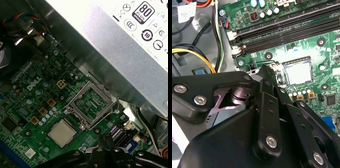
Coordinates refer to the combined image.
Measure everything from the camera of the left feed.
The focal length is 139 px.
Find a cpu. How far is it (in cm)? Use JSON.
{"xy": [61, 133], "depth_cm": 20.8}
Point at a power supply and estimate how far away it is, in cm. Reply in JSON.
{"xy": [132, 46], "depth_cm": 7.8}
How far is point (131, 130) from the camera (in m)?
0.207
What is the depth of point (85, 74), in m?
0.220
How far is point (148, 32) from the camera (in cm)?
7.8
